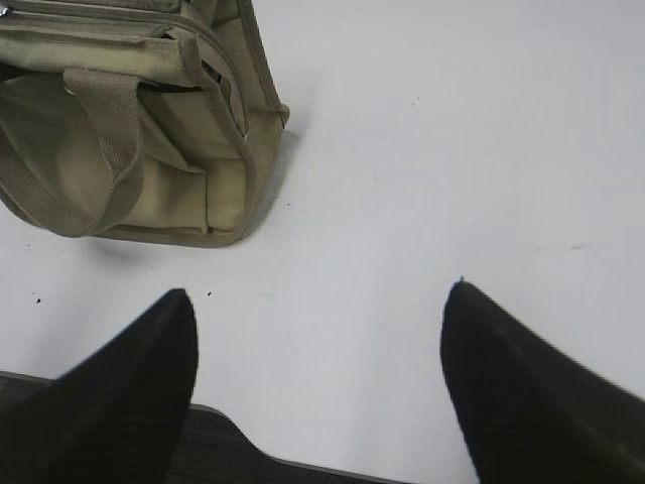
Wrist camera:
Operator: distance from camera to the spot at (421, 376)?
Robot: 0.332 meters.
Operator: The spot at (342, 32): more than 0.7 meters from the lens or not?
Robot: No.
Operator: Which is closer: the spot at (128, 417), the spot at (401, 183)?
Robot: The spot at (128, 417).
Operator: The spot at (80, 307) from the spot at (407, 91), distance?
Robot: 0.356 meters.
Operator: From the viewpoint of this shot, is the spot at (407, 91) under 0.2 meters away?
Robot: No.
